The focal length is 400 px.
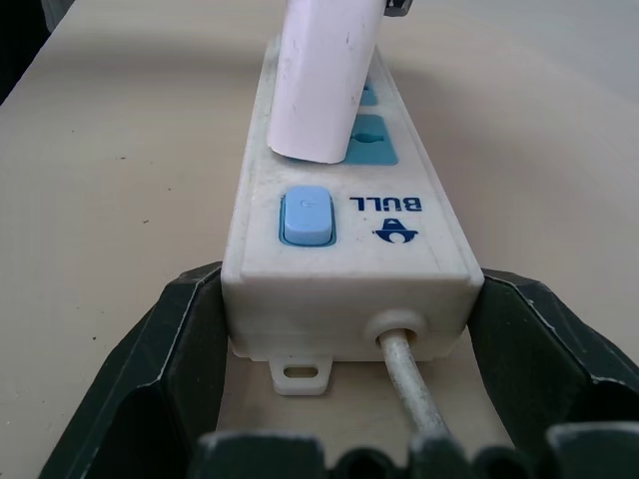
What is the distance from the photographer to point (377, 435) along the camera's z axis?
0.085 m

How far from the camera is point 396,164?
4.13 inches

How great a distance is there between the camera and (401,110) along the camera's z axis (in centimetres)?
12.9

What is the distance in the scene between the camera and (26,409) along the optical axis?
8.2cm

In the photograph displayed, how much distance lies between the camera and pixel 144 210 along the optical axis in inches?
5.14

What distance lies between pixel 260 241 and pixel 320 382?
36mm

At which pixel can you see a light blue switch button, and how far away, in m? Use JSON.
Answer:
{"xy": [305, 219], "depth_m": 0.084}

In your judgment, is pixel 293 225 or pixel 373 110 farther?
pixel 373 110

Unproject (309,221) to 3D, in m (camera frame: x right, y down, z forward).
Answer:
(-0.001, -0.004, 0.084)

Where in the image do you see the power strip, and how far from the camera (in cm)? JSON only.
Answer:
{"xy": [349, 255], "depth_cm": 8.2}

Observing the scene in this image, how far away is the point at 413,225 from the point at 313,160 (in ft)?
0.099

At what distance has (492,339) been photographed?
82mm

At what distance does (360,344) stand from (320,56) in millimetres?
65

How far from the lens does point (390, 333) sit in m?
0.087

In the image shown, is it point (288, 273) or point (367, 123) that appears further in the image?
point (367, 123)

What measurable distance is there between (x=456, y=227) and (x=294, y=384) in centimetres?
5.2

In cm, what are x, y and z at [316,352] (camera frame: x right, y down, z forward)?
(0.0, 2.6, 9.0)

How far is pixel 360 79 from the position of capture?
0.091m
